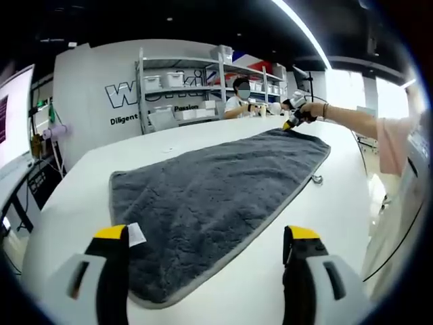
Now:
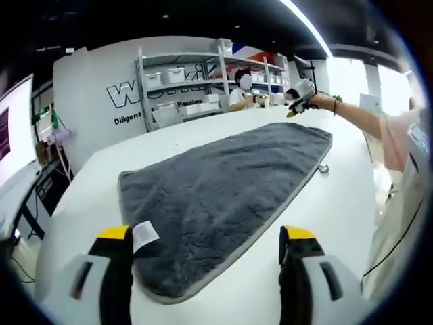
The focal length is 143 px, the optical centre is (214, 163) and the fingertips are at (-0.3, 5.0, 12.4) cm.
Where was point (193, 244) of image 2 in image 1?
[180, 249]
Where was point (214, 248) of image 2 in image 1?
[201, 254]
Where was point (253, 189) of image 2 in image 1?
[245, 196]
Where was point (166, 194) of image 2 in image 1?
[156, 197]
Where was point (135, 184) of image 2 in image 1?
[126, 185]
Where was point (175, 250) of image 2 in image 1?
[161, 254]
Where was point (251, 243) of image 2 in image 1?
[239, 251]
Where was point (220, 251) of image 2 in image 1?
[206, 258]
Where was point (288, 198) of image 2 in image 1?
[279, 207]
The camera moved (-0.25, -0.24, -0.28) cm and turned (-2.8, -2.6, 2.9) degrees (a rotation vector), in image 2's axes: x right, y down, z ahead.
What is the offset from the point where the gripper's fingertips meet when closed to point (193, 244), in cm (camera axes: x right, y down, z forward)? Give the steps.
In image 1: (180, 249)
Lens distortion: too large to triangulate
Estimated depth: about 14.4 cm
Right of the camera: about -2.4 cm
Down from the camera: about 9.4 cm
Offset = (right, down, depth) - fingertips = (-2.4, 9.4, 14.4) - (-0.3, 5.0, 12.4) = (-2.1, 4.4, 2.0) cm
Would the fingertips close on that exact spot? no
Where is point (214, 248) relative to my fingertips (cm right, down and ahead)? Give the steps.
In image 1: (201, 254)
Lens distortion: too large to triangulate
Estimated depth: about 13.8 cm
Right of the camera: about 0.0 cm
Down from the camera: about 9.5 cm
Offset = (right, down, depth) - fingertips = (0.0, 9.5, 13.8) - (-0.3, 5.0, 12.4) = (0.3, 4.5, 1.4) cm
Would the fingertips close on that exact spot? no
